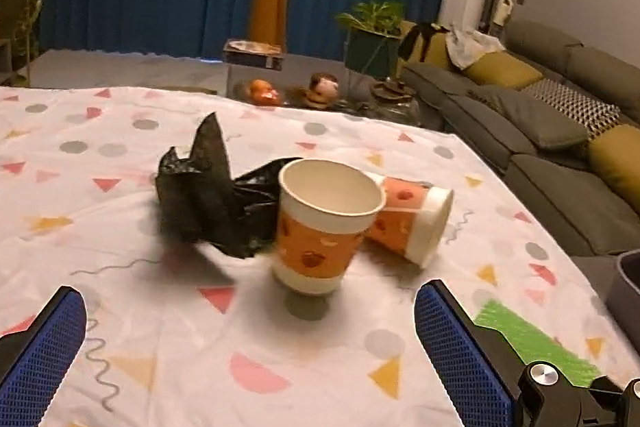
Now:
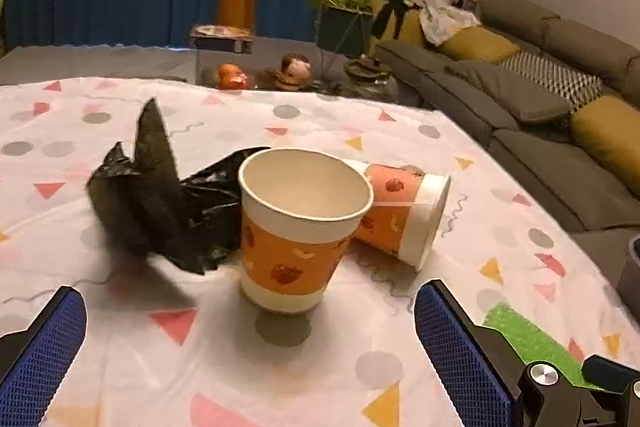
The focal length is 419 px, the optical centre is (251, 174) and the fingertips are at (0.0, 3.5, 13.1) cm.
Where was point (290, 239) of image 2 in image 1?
[319, 230]
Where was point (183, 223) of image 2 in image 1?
[232, 215]
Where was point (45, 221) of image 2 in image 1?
[105, 210]
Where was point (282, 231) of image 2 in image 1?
[313, 223]
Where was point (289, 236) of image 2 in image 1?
[318, 227]
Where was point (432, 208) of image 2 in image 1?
[435, 215]
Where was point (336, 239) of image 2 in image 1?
[355, 232]
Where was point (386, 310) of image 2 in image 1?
[392, 298]
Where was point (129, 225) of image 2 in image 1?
[186, 215]
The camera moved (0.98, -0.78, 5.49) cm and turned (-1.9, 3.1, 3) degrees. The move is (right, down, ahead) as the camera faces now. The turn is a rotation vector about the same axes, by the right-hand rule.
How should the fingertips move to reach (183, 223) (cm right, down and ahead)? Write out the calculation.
Same point in image 1: (232, 215)
Lens distortion: small
Corrected for the turn = (232, 215) rotated by (1.9, -3.1, -3) degrees = (211, 203)
Parallax in x = 211 - 183 = 28 px
Pixels from centre = 211 - 251 = -40 px
Depth = (focal length * move right - pixels from centre * move ahead) / parallax = (419 * 0.98 - (-40) * 5.49) / 28 = (410.62 - (-219.6)) / 28 = 630.22 / 28 = 22.5 cm
Right of the camera = (x - centre x) * depth / focal length = (183 - 251) * 22.5 / 419 = -3.7 cm
Down from the camera = (y - centre y) * depth / focal length = (223 - 174) * 22.5 / 419 = 2.6 cm
From the fingertips = (right, down, depth) - fingertips = (-3.7, 2.6, 22.5) - (0.0, 3.5, 13.1) = (-3.7, -0.9, 9.4) cm
Between the fingers? no
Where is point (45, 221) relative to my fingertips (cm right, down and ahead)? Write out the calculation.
Same point in image 1: (105, 210)
Lens distortion: too large to triangulate
Depth by eye: about 27.4 cm
Right of the camera: about -14.8 cm
Down from the camera: about 3.4 cm
From the fingertips = (right, down, depth) - fingertips = (-14.8, 3.4, 27.4) - (0.0, 3.5, 13.1) = (-14.8, -0.1, 14.3) cm
Between the fingers? no
